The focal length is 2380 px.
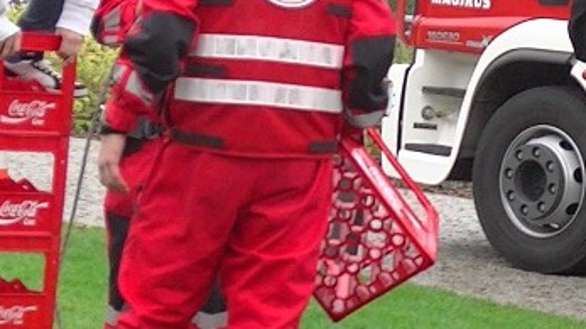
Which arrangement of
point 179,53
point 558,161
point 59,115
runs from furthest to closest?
point 558,161 > point 59,115 > point 179,53

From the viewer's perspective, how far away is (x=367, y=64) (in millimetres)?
6454

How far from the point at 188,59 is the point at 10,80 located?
3.73ft

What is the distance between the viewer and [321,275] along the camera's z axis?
296 inches

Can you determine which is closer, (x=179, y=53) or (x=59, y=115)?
(x=179, y=53)

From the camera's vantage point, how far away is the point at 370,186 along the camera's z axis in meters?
7.41

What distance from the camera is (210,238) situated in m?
6.42

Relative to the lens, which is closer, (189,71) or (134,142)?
(189,71)

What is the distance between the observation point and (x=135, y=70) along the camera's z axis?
20.7 ft

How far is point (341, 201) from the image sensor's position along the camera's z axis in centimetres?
747

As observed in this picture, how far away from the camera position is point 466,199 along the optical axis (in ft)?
56.7

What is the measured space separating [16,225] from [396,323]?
3.57 m

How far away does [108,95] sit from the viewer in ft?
21.7

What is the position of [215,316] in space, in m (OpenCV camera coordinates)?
(-0.26, 0.51, 8.06)

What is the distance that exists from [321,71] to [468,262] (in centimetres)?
721

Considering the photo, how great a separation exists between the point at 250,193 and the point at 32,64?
51.5 inches

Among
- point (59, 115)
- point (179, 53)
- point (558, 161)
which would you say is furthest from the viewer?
point (558, 161)

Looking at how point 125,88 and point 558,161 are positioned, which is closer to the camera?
point 125,88

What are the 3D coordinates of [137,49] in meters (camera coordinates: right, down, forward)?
(-0.40, -0.30, 6.19)

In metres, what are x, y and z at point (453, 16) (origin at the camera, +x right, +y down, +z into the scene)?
(0.91, -0.84, 13.49)

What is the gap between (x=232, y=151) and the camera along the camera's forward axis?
20.9 feet

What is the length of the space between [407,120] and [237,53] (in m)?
7.46

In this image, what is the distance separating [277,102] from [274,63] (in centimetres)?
11
